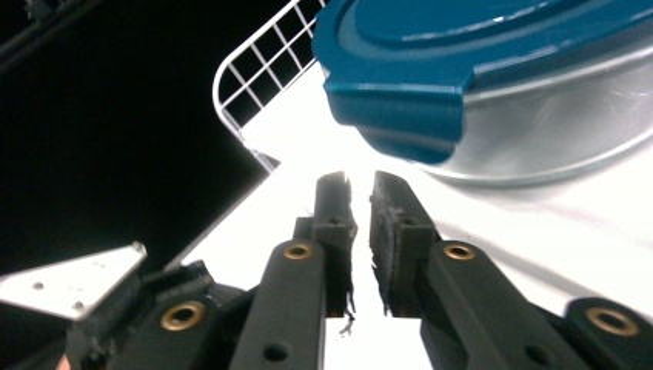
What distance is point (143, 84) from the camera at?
919mm, roughly.
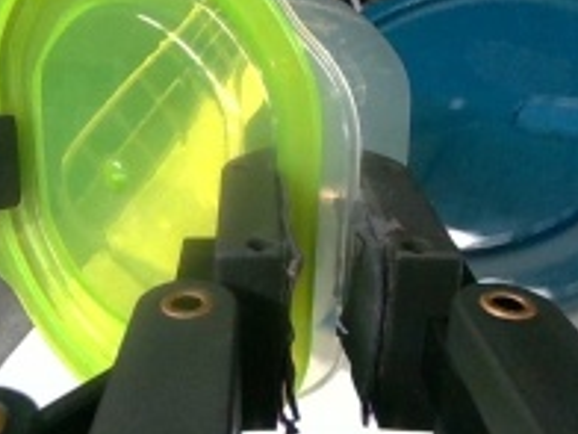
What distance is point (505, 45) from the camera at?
225mm, roughly.
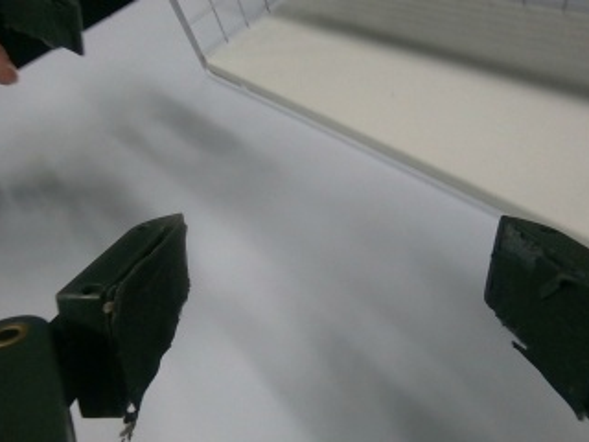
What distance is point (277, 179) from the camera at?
250mm, roughly.
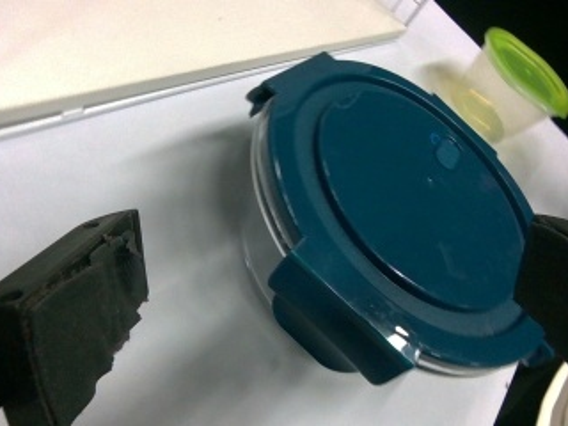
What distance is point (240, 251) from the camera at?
186mm, roughly.
